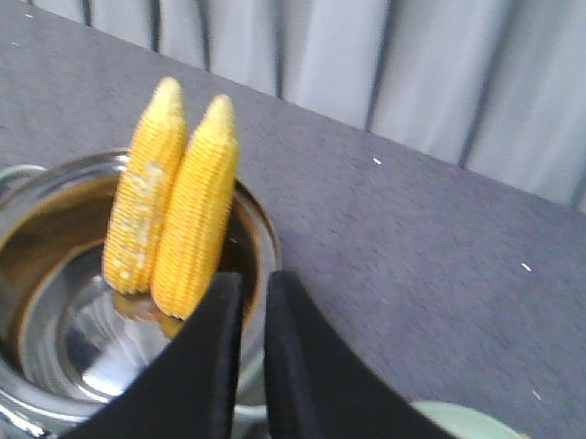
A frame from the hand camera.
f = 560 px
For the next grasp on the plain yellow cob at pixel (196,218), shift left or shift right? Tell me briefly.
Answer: Left.
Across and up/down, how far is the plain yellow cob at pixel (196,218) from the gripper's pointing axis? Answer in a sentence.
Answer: It's 42 millimetres to the left and 120 millimetres down in the gripper's frame.
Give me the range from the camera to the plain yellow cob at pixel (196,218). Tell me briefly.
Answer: Looks like 439 millimetres.
